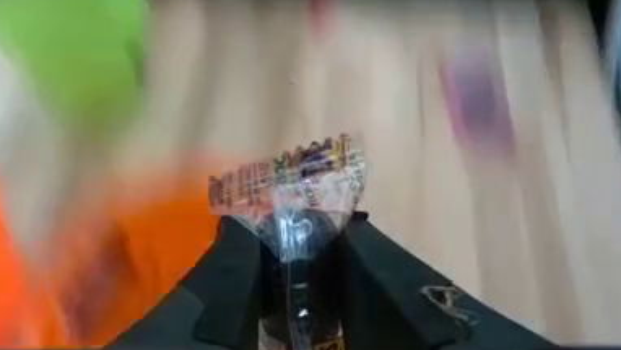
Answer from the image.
<question>checking depth order, the spot at 605,43 or the spot at 584,184 nearer the camera? Reply in plain English.</question>
<answer>The spot at 584,184, I think.</answer>
<question>Depth-wise, which is further back, the spot at 78,285 or the spot at 17,230? Reply in plain English.</question>
<answer>The spot at 17,230.</answer>
<question>Find the depth of the spot at 503,188. Measure in millimeters. Roughly is fine. Reply in plain English.</question>
<answer>It's 469 millimeters away.</answer>
<question>What's the camera depth reading for the spot at 442,87, in millimeters? Roughly is fine. Reply in plain English.</question>
<answer>Estimated at 528 millimeters.</answer>
<question>Checking: how far is the spot at 220,318 from my camera right now, in millimeters? Roughly is fine. Reply in plain English.</question>
<answer>I'd say 65 millimeters.</answer>
<question>How far is it from the spot at 78,285 over to the spot at 605,43, in millimeters? Roughly is fine. Reply in plain English.</question>
<answer>Best guess: 548 millimeters.</answer>
<question>I'm wondering how far the spot at 584,184 is from the spot at 220,318. Measure in millimeters. Roughly is fine. Reply in plain English.</question>
<answer>Around 476 millimeters, point to point.</answer>
